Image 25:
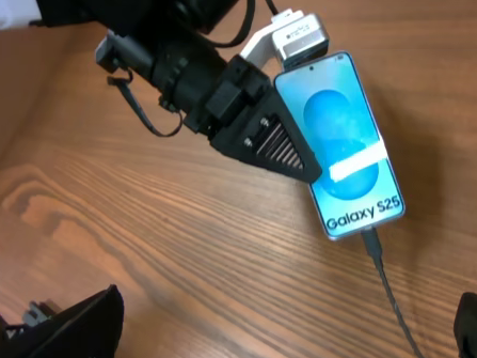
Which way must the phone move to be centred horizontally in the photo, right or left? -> Left.
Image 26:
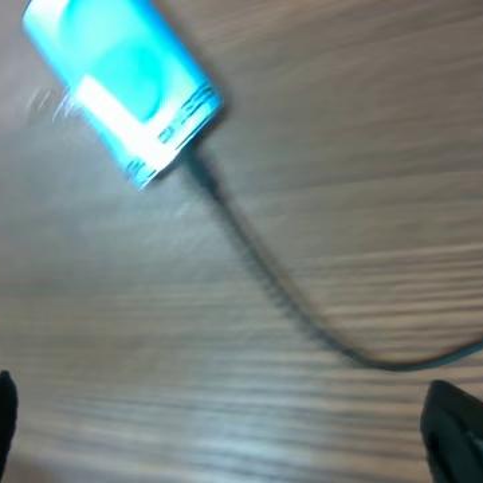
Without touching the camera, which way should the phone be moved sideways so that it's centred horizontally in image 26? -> Right.
